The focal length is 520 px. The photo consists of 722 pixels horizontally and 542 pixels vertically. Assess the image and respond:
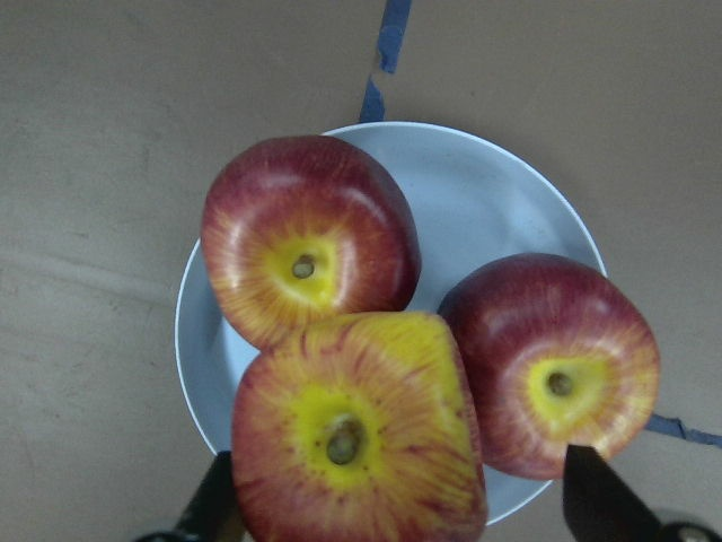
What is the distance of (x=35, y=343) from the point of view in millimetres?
246

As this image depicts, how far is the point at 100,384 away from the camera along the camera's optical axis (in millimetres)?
248

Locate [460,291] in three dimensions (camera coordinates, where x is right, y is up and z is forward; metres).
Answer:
(0.035, -0.007, 0.188)

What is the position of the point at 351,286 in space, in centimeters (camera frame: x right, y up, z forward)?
(-0.3, -0.4, 16.1)

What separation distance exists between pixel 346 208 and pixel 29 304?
0.175 meters

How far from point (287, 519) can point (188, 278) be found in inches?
4.77

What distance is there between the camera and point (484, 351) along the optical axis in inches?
6.61

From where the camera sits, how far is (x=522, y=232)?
21.8 centimetres

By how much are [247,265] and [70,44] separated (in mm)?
141

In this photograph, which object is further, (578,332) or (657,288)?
(657,288)

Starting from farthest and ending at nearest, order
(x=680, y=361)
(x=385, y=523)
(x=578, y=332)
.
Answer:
1. (x=680, y=361)
2. (x=578, y=332)
3. (x=385, y=523)

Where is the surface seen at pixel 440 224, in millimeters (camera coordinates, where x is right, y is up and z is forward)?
(33, 20, 221)

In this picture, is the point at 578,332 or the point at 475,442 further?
the point at 578,332

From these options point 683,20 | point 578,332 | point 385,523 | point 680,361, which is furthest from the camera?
point 680,361

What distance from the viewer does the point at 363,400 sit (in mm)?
124

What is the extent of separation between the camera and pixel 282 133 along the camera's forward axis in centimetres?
22.2

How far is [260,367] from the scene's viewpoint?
5.31 inches

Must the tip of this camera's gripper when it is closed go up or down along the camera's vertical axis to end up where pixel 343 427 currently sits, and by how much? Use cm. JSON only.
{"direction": "up", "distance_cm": 2.1}

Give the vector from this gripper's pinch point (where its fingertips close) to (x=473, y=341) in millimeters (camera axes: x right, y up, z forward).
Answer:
(24, 35, 11)

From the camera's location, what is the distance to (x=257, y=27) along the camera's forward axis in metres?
0.214

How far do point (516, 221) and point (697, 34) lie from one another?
10.2 centimetres

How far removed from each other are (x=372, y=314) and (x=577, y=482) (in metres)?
0.069

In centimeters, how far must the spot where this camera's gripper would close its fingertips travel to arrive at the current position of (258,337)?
5.9

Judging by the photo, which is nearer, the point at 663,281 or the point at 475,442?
the point at 475,442

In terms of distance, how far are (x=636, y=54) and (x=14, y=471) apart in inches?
13.50

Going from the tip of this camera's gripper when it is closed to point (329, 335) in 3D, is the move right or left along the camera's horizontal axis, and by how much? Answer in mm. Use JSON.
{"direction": "left", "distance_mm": 20}

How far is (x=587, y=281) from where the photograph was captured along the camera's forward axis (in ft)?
0.554
